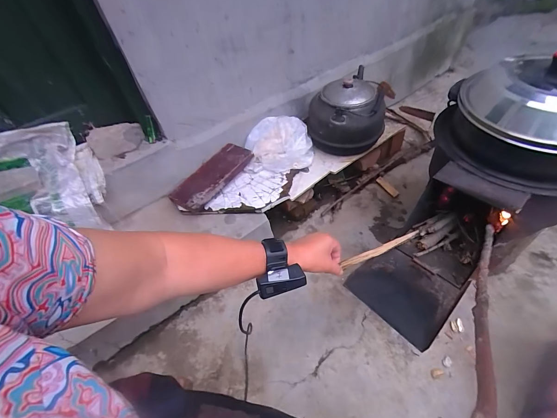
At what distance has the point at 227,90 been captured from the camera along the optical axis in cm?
93.0

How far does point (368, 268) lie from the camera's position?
0.59 m

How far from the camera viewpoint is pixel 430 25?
4.377 ft

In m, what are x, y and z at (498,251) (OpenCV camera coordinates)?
(0.583, 0.112, 0.713)

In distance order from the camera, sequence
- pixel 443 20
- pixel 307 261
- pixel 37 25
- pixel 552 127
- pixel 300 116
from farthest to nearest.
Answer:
pixel 443 20
pixel 300 116
pixel 37 25
pixel 552 127
pixel 307 261

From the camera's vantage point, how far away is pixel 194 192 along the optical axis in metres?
0.88

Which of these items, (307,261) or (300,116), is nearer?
(307,261)

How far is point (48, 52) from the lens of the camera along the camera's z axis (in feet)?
2.38

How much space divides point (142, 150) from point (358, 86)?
707mm

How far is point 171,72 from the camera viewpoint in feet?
2.61

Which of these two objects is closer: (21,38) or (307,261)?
(307,261)

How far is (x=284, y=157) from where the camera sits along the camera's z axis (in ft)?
3.09

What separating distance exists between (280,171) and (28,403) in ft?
2.63

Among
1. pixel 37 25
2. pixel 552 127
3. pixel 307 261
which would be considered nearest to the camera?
pixel 307 261

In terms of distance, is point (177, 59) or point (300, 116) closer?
point (177, 59)

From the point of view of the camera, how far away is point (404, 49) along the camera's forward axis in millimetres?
1246

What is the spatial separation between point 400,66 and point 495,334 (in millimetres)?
1158

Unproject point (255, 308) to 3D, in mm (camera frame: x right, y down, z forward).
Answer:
(-65, 292, 829)

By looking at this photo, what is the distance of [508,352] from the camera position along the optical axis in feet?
2.27

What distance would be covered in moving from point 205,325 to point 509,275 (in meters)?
0.91

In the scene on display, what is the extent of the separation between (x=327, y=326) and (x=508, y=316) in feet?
1.66

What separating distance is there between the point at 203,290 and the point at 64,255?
186 mm

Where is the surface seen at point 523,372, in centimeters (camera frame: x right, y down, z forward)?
(58.7, 39.1, 63.1)
